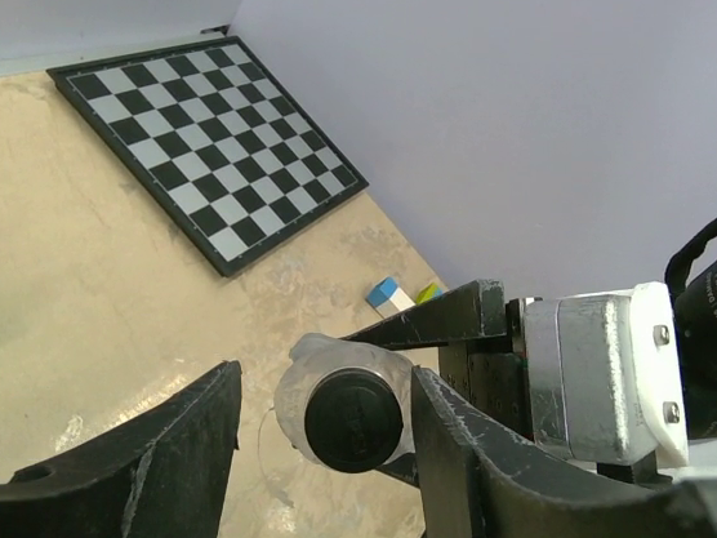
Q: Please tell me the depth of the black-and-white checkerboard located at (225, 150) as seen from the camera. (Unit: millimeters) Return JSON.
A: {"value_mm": 656}
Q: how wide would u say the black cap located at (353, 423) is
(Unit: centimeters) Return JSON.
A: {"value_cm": 2.9}
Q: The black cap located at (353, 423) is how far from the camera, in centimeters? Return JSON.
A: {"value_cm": 15.1}
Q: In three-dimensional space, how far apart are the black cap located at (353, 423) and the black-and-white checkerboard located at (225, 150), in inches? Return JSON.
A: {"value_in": 22.7}
